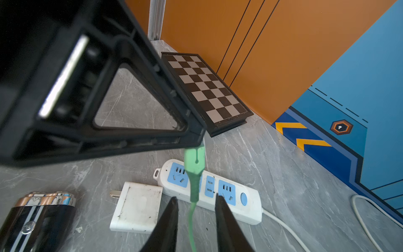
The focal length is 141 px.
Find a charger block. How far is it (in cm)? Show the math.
Pixel: (138, 207)
Endpoints: (116, 205), (158, 212)
Size in pixels = sqrt((158 - 116)^2 + (212 - 205)^2) = 43 px
Physical size ≈ 5.5 cm
Depth = focal length * physical size / size in pixels = 141 * 5.5 / 43 = 18.0 cm
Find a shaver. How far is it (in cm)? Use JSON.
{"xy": [37, 218], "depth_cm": 15.2}
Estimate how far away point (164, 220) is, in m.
0.07
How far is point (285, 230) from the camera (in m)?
0.27
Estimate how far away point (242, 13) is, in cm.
43.1
